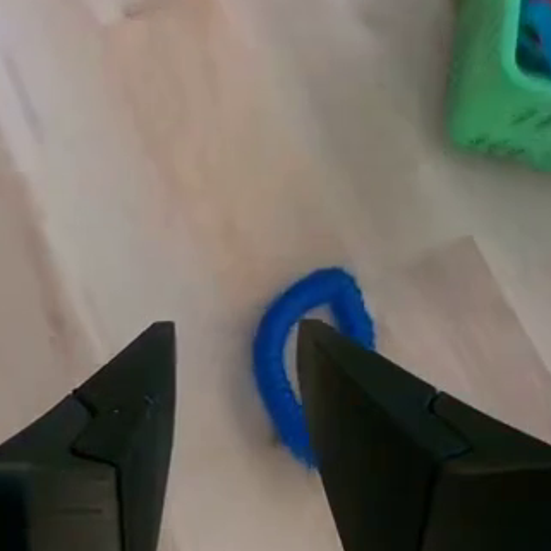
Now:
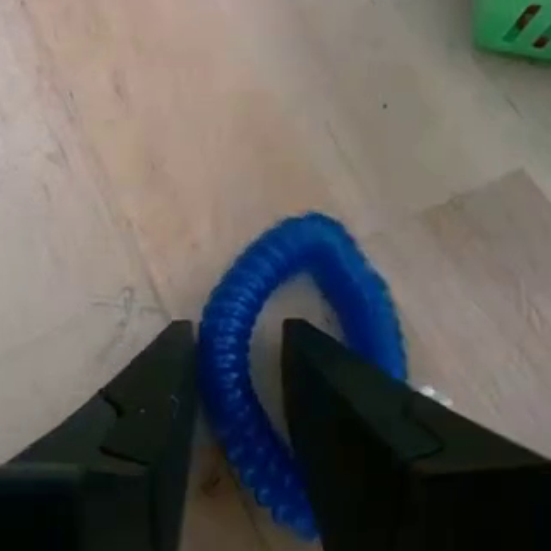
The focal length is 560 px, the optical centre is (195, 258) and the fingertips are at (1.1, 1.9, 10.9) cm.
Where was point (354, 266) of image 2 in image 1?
[358, 307]
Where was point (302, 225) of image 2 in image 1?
[325, 278]
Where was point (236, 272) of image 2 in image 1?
[276, 309]
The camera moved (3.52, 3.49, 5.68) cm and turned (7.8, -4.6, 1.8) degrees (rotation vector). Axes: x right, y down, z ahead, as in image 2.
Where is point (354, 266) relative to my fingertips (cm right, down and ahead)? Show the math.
In image 1: (358, 307)
Lens distortion: small
Corrected for the turn = (358, 307) rotated by (-7.8, 4.6, -1.8) degrees = (415, 382)
Parallax in y = 382 - 266 = 116 px
Pixels from centre = 382 - 258 = 124 px
Depth = (focal length * move down - pixels from centre * move ahead) / parallax = (560 * 3.49 - 124 * 5.68) / 116 = (1954.4 - 704.32) / 116 = 1250.08 / 116 = 10.8 cm
Right of the camera = (x - centre x) * depth / focal length = (354 - 195) * 10.8 / 560 = 3.1 cm
Down from the camera = (y - centre y) * depth / focal length = (266 - 258) * 10.8 / 560 = 0.2 cm
Offset = (right, down, depth) - fingertips = (3.1, 0.2, 10.8) - (1.1, 1.9, 10.9) = (2.0, -1.7, -0.1) cm
Would closing now pinch that exact spot? maybe
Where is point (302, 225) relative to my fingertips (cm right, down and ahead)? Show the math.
In image 1: (325, 278)
Lens distortion: small
Corrected for the turn = (325, 278) rotated by (-7.8, 4.6, -1.8) degrees = (377, 352)
Parallax in y = 352 - 225 = 127 px
Pixels from centre = 352 - 258 = 94 px
Depth = (focal length * move down - pixels from centre * move ahead) / parallax = (560 * 3.49 - 94 * 5.68) / 127 = (1954.4 - 533.92) / 127 = 1420.48 / 127 = 11.2 cm
Right of the camera = (x - centre x) * depth / focal length = (302 - 195) * 11.2 / 560 = 2.1 cm
Down from the camera = (y - centre y) * depth / focal length = (225 - 258) * 11.2 / 560 = -0.7 cm
Offset = (right, down, depth) - fingertips = (2.1, -0.7, 11.2) - (1.1, 1.9, 10.9) = (1.0, -2.6, 0.3) cm
Would closing now pinch that exact spot? no
